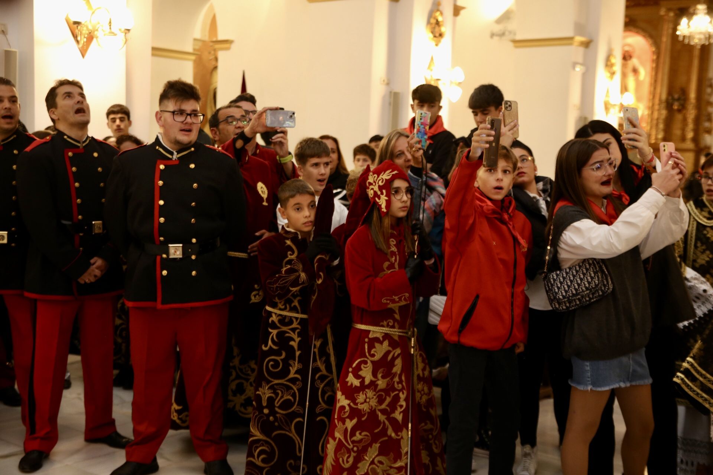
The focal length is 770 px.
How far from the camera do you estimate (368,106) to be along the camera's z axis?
945 cm

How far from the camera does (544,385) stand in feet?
18.9

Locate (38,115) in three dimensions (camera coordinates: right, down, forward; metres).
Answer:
(-2.99, -1.15, 7.24)

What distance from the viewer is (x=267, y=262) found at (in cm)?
385

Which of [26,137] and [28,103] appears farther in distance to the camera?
[28,103]

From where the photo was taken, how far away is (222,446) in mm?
4094

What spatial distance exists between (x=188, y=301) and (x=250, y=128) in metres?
1.08

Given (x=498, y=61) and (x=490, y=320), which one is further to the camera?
(x=498, y=61)

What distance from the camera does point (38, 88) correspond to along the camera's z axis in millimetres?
7230

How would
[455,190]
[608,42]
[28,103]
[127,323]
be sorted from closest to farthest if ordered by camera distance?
[455,190] < [127,323] < [28,103] < [608,42]

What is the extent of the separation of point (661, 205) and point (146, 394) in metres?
2.65

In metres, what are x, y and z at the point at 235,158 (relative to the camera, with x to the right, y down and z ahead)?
(-0.70, -0.46, 4.45)

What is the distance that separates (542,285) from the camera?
148 inches

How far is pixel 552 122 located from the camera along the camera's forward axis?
12.9 meters

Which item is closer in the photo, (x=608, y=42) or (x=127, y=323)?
(x=127, y=323)

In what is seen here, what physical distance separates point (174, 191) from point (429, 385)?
1.60 metres

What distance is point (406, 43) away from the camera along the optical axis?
961 centimetres

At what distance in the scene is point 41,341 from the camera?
4254mm

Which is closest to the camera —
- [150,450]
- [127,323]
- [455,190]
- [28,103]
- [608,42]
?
[455,190]

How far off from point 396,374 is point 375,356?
14cm

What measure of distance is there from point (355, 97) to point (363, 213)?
6.04 metres

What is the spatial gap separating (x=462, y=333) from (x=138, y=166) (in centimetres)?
183

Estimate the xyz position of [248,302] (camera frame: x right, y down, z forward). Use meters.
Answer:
(-0.62, 0.38, 4.45)
